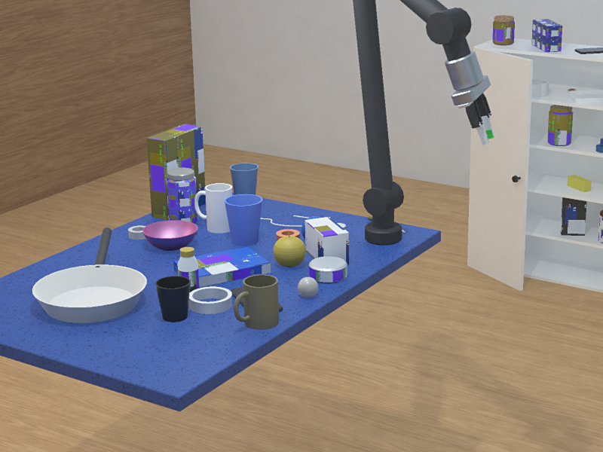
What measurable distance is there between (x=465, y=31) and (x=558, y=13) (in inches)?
114.06

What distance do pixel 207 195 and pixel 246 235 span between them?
16.4cm

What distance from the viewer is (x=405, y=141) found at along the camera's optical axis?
19.458ft

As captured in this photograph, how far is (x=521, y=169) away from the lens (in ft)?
14.499

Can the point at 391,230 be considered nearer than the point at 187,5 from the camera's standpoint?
Yes

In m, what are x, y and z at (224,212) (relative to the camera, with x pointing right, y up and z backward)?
(-0.191, 0.034, -2.941)

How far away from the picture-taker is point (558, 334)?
4.187 meters

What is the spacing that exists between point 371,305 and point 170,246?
1.762 meters

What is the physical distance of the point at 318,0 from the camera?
5.984m

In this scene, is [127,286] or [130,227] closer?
[127,286]

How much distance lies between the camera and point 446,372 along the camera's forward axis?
392.0 centimetres

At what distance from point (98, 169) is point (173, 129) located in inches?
120.96

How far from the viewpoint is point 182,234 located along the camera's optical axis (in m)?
2.905

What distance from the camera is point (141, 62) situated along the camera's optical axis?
244.40 inches

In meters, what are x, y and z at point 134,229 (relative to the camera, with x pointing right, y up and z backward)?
(-0.414, -0.008, -2.952)

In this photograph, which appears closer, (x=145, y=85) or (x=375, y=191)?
(x=375, y=191)

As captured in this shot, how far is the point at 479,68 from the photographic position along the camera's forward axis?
8.418 feet

